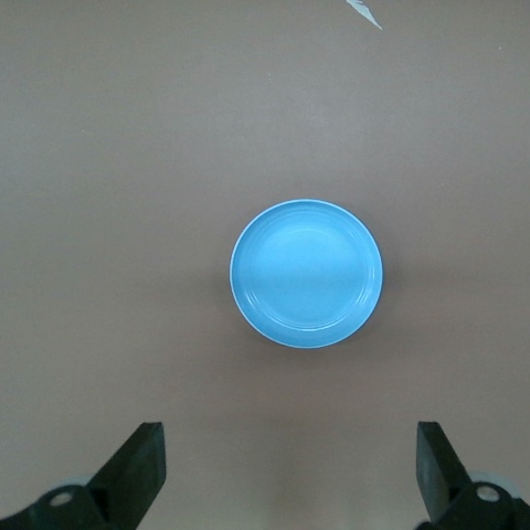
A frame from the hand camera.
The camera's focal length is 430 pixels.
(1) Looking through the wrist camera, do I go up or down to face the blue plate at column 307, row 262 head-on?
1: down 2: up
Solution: 2
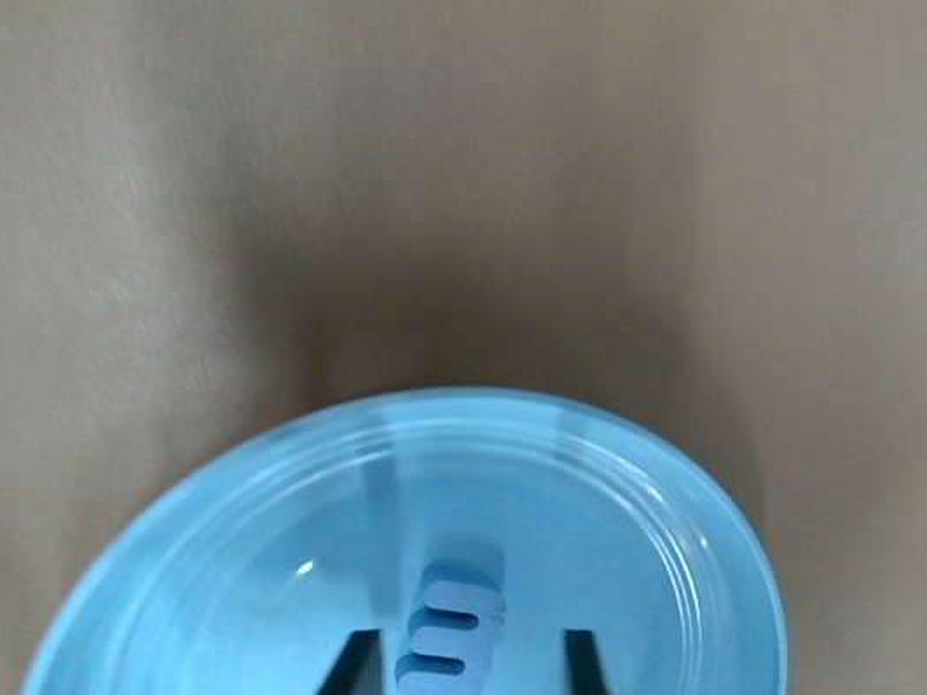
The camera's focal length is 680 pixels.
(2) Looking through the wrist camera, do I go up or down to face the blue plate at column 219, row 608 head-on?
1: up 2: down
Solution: 1
